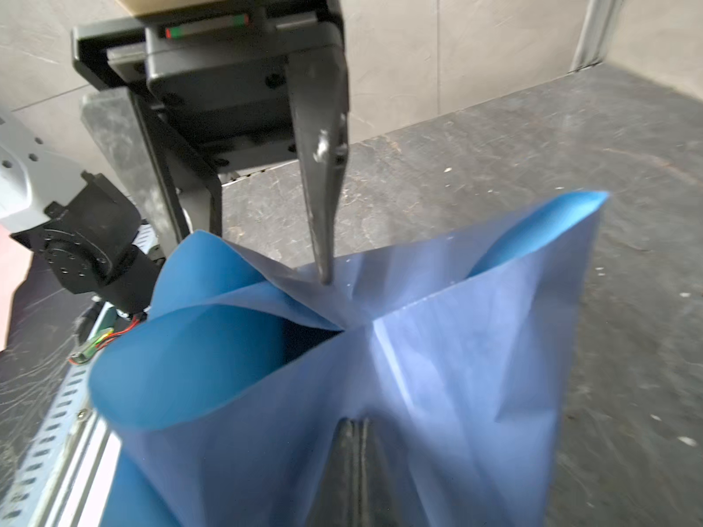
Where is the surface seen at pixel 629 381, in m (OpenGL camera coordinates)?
(0.203, -0.080, -0.210)

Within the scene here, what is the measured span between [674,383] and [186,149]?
33.7cm

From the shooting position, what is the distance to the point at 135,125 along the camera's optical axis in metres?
0.108

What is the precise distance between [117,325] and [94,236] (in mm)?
125

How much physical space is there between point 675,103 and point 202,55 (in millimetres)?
576

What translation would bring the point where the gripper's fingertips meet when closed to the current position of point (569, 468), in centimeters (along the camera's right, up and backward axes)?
(14.0, -7.5, -9.5)

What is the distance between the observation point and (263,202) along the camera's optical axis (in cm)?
47.4

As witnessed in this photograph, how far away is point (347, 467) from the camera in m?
0.072

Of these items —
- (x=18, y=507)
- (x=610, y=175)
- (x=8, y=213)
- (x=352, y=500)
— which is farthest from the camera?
(x=610, y=175)

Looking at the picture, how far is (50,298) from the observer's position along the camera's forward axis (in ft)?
1.461

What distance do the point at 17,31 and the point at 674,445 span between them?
84.3 centimetres

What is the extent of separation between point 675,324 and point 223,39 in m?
0.345

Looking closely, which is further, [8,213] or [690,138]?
[690,138]

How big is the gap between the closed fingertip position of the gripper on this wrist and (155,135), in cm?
12.6

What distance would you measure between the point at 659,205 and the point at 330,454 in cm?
40.1

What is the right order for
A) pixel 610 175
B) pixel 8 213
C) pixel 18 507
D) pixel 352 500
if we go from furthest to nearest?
pixel 610 175 > pixel 18 507 > pixel 8 213 > pixel 352 500

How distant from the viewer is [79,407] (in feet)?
1.028

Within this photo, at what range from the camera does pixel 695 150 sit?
1.070 feet

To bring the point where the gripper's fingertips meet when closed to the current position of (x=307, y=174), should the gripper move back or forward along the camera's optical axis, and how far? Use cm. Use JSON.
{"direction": "forward", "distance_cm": 1.9}

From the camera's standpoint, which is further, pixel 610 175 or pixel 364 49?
pixel 364 49

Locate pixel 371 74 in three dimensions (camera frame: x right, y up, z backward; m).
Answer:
(0.036, 0.317, -0.531)

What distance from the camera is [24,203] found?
24.7 centimetres

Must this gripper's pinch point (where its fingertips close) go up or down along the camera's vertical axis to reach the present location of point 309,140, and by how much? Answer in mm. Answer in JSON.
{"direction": "up", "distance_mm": 94}

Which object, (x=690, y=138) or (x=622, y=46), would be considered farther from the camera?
(x=622, y=46)

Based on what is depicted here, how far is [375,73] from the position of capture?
1.741 ft

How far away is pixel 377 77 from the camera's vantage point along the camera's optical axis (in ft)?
1.756

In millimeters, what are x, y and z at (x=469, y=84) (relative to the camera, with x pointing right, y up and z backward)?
(227, 322, -564)
